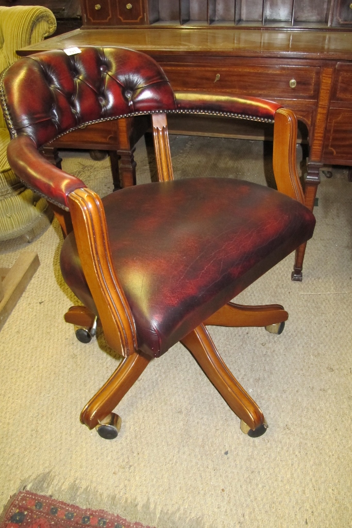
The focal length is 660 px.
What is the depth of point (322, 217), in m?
2.225
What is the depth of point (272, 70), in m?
1.659
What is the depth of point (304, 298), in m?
1.853
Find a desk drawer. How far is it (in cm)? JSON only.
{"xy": [247, 80], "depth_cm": 169.1}
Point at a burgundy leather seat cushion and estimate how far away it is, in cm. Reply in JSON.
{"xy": [189, 249], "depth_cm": 129.7}
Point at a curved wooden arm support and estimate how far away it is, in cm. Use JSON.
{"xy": [101, 270], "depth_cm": 117.5}
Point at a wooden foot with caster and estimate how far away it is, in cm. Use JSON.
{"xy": [223, 377], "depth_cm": 149.2}
